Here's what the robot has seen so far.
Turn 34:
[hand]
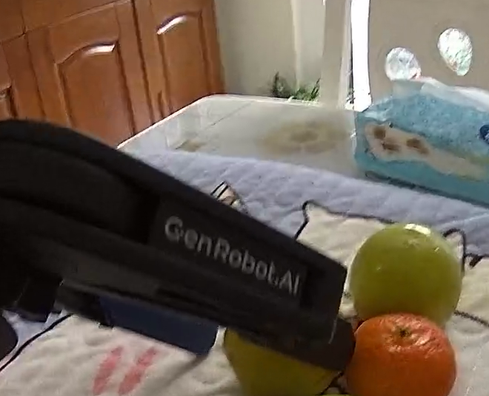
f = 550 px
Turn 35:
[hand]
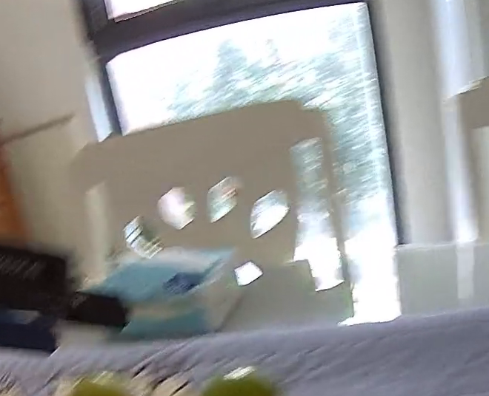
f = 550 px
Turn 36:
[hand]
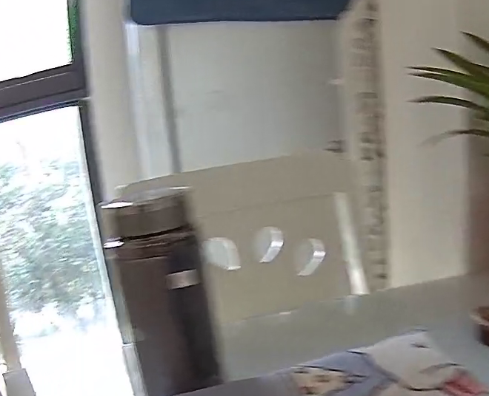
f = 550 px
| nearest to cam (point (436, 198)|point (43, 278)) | point (436, 198) |
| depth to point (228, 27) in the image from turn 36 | 113.6 cm |
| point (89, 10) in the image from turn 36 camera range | 174.7 cm |
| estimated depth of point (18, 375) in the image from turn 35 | 43.8 cm |
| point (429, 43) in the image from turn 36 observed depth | 72.8 cm |
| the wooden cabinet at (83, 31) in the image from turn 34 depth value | 137.7 cm |
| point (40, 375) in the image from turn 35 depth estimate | 43.2 cm |
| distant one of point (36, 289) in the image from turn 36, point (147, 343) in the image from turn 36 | point (36, 289) in the image from turn 36 |
